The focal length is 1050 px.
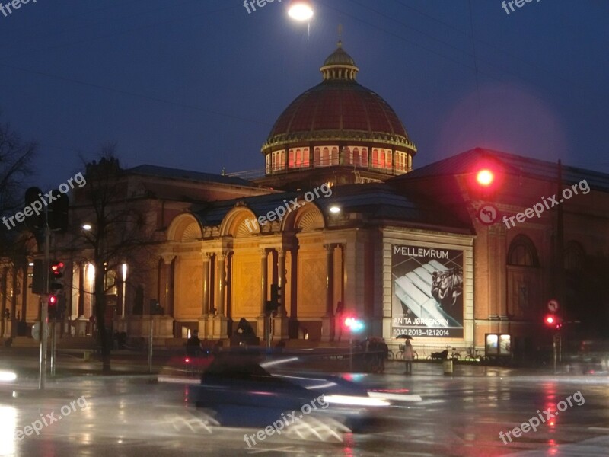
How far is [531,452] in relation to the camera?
17.9 meters

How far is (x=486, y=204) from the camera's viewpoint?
7088cm

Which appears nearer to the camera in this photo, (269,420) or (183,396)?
(269,420)

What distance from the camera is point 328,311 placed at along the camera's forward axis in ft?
219

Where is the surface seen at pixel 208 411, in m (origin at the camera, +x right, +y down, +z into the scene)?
(-1.98, 3.80, 21.77)

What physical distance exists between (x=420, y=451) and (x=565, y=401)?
13.8m

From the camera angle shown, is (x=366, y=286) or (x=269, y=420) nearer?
(x=269, y=420)

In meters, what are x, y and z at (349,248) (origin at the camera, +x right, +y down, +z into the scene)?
(2.75, 1.25, 64.81)

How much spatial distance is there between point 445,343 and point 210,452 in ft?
166

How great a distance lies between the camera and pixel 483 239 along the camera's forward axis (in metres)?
70.5

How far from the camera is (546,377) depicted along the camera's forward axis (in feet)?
152

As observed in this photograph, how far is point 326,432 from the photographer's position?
2067 centimetres

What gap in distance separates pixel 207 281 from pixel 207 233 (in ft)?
11.1

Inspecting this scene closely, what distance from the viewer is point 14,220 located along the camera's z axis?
49719 mm

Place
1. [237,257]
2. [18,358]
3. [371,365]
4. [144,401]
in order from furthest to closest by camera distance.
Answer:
[237,257] → [18,358] → [371,365] → [144,401]

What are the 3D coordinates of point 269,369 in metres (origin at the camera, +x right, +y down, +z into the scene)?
(-0.69, 2.82, 20.97)

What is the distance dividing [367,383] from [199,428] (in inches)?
713

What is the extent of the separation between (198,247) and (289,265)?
8762 millimetres

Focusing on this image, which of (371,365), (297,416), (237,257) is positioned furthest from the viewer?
(237,257)

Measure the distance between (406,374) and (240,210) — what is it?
27398mm

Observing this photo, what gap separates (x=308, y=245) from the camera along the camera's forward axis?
69312mm

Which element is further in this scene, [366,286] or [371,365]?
[366,286]

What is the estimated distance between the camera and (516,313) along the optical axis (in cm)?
7244
